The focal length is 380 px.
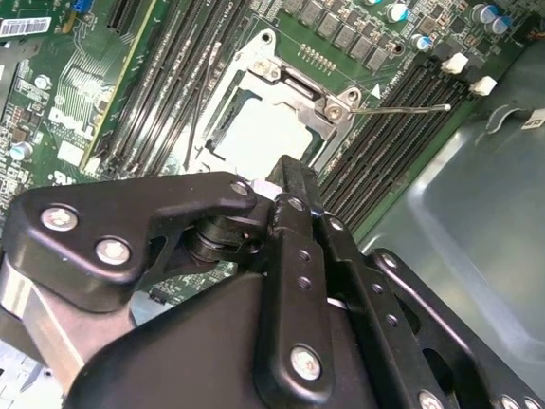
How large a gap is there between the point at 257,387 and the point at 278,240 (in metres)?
0.041

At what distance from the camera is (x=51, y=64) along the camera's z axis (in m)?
0.200

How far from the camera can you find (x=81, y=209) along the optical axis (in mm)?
74

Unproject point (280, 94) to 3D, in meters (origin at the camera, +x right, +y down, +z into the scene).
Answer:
(0.004, -0.060, 0.204)

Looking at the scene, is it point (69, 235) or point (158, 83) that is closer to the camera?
point (69, 235)

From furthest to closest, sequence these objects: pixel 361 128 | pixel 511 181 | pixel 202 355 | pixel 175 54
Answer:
pixel 361 128
pixel 175 54
pixel 511 181
pixel 202 355

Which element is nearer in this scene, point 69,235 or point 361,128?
point 69,235

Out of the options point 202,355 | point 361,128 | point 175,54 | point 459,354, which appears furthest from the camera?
point 361,128

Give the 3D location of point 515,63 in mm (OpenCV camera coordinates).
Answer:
(134, -78, 205)

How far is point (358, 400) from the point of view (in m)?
0.069

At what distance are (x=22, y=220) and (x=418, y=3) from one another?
20.3 centimetres

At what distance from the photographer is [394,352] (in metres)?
0.075

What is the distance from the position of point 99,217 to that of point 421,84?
188 millimetres

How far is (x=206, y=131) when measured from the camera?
21.5 cm

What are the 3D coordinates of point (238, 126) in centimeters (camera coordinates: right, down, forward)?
(-1.9, -4.4, 21.0)

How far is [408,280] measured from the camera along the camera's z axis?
0.114 m

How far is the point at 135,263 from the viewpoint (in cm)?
6.9

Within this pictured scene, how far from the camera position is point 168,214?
8.8 centimetres

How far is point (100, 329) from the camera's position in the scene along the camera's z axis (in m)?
0.066

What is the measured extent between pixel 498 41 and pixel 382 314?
0.613 feet

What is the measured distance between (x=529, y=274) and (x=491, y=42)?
127mm

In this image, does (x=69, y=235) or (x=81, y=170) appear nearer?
(x=69, y=235)

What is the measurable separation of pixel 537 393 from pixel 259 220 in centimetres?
10.5
